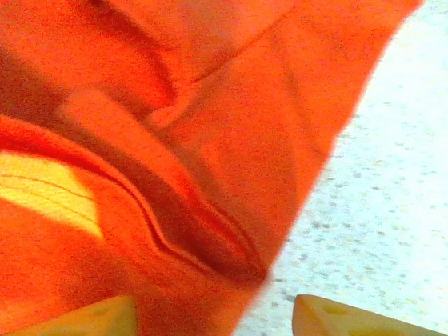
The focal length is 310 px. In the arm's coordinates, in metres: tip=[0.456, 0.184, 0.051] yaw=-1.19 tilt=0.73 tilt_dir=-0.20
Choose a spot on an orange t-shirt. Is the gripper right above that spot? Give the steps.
Orange t-shirt: pixel (129, 160)
Spot straight below the gripper: (182, 296)
Error right in the picture ≈ -0.021 m
Error up in the picture ≈ 0.050 m
Picture right, in the arm's axes = (cos(yaw), sin(yaw)) = (cos(-1.19), sin(-1.19)) = (0.372, -0.928)
Picture up, in the arm's axes = (-sin(yaw), cos(yaw)) = (0.928, 0.372)
Move = error right × picture right + error up × picture up = -0.021 × (0.372, -0.928) + 0.050 × (0.928, 0.372) = (0.039, 0.038) m
Target = tip + move = (0.456, 0.184) + (0.039, 0.038) = (0.495, 0.222) m
Distance to move = √(0.039² + 0.038²) = 0.054 m
Lined up (within 0.02 m)? 0.054 ≥ 0.02, so no
